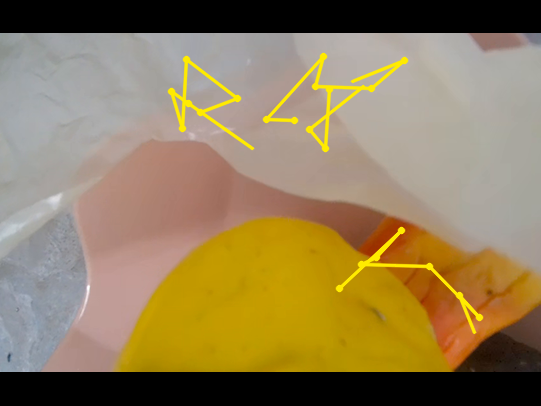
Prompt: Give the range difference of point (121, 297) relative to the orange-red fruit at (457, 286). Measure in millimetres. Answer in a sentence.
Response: Depth difference is 25 millimetres.

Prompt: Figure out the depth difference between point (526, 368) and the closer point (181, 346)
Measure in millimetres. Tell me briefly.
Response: 66 millimetres behind.

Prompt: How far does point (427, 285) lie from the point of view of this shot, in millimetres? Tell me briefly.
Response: About 128 millimetres.

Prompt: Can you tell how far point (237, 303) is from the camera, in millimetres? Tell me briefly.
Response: Close to 73 millimetres.

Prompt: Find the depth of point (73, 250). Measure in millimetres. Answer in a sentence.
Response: Point (73, 250) sits about 203 millimetres away.

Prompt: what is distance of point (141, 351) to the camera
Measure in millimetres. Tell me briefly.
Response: Around 73 millimetres.

